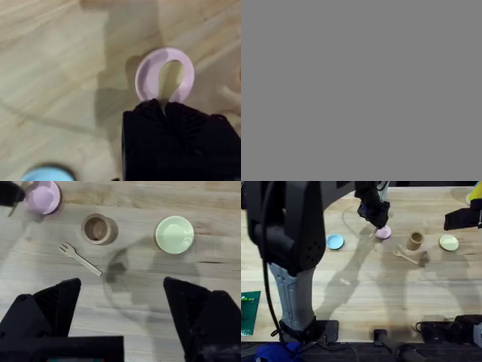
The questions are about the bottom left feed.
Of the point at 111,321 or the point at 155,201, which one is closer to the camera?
the point at 155,201

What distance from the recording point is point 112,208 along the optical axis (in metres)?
0.400

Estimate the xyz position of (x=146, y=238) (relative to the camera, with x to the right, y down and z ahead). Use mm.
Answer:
(58, -72, 402)

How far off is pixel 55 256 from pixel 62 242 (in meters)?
0.034

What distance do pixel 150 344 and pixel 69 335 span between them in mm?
188

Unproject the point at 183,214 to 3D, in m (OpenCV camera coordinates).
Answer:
(0.135, -0.123, 0.393)

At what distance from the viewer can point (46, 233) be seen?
0.413 meters

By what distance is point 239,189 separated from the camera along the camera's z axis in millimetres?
382

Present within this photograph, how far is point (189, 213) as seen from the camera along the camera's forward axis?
0.392 meters

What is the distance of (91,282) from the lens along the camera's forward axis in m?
0.419

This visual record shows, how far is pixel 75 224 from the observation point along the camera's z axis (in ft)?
1.338

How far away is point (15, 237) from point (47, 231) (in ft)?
0.252

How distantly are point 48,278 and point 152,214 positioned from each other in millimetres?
274

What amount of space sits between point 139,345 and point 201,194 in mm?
360

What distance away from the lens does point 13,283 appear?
42.9 cm

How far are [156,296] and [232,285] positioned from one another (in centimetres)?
16.6

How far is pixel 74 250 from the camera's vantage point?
41.1 cm

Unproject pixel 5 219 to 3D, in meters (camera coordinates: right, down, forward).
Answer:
(-0.260, -0.118, 0.415)

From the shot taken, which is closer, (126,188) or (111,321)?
(126,188)

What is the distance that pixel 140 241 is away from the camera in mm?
404

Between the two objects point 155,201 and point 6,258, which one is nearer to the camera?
point 155,201
